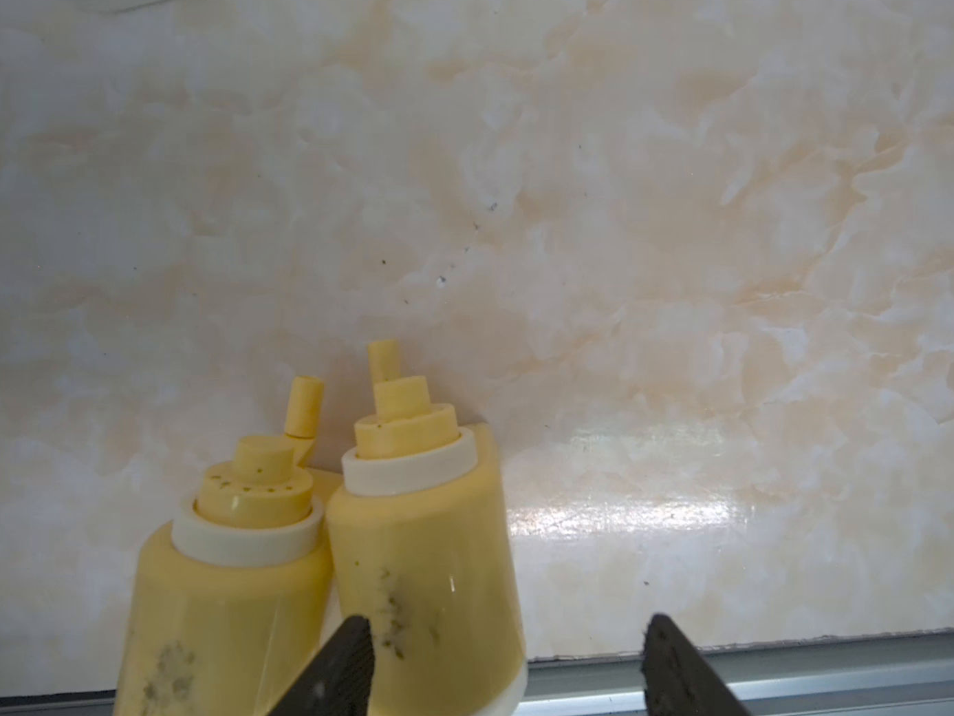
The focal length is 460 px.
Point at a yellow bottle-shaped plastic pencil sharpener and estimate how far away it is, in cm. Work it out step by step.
Position in the image: (417, 513)
Edges: (334, 560), (507, 536)
Size in the image = sqrt((507 - 334)^2 + (560 - 536)^2) = 175 px
True size ≈ 4.3 cm
Distance from the camera = focal length * true size / size in the image = 460 * 4.3 / 175 = 11.3 cm
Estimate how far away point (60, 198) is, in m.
0.168
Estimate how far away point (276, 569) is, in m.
0.111
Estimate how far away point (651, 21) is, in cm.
17.6
